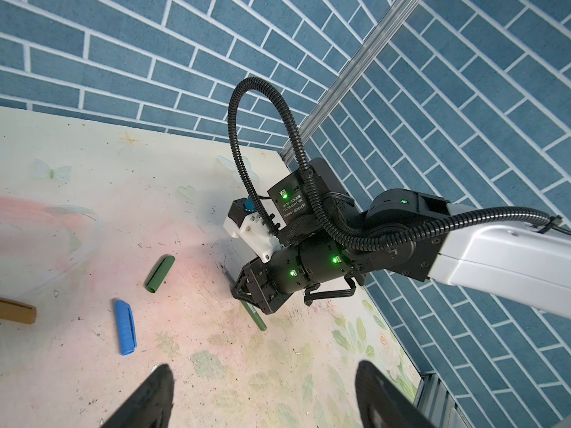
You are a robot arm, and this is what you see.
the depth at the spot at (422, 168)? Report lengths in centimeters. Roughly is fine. 63
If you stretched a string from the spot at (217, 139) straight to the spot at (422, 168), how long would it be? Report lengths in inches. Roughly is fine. 20
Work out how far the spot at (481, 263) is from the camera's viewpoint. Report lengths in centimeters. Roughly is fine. 20
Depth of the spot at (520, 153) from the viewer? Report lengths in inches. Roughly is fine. 21
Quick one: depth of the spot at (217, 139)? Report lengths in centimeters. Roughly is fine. 62
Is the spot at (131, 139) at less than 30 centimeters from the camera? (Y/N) N
